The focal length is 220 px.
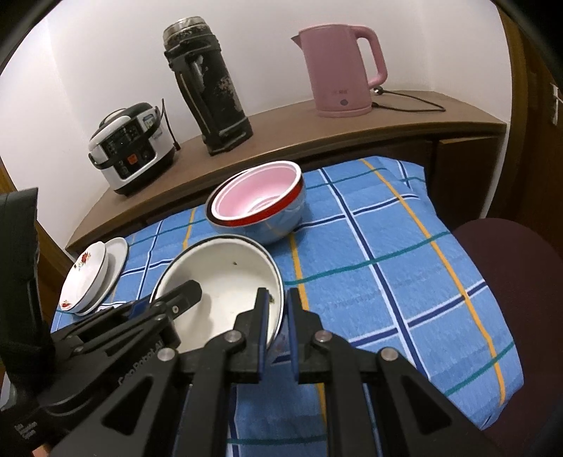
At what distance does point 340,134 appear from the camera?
34.3 centimetres

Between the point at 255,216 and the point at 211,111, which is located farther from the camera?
the point at 211,111

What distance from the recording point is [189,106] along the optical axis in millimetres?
340

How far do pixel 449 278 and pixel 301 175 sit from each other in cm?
19.6

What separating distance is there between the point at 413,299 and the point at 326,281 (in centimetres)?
9.2

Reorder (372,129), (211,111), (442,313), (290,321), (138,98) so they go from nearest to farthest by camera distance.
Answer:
(290,321), (442,313), (372,129), (211,111), (138,98)

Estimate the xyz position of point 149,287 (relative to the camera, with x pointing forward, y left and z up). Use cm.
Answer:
(27.8, 18.7, -6.9)

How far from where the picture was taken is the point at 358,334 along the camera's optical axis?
16.7 cm

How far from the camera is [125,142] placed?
1.209ft

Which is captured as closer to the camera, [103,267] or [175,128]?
[103,267]

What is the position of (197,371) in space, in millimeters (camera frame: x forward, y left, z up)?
(58, 25, -42)

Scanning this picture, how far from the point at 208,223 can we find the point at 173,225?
0.272 ft

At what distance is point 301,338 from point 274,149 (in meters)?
0.35

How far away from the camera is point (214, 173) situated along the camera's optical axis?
37.5 centimetres

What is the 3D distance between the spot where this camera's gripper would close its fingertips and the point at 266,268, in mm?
24

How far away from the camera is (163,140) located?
1.485 ft

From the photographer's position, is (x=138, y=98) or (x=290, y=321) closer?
(x=290, y=321)

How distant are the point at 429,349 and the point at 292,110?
644 mm

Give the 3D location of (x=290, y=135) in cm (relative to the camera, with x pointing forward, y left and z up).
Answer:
(39.4, -3.1, 21.1)

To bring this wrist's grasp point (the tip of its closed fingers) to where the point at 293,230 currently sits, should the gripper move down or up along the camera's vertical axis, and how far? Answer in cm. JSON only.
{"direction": "up", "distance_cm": 5.0}

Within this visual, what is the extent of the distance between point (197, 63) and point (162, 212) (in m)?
0.33

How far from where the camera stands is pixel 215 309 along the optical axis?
17.0 centimetres

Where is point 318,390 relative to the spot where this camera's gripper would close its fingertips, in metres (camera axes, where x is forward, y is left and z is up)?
(0.012, -0.034, -0.084)

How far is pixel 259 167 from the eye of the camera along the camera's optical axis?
290 mm

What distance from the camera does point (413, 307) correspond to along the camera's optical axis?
164 millimetres

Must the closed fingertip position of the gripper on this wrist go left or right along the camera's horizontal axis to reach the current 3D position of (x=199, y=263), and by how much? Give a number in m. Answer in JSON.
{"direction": "left", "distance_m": 0.061}

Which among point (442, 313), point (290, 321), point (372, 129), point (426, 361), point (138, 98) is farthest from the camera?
point (138, 98)
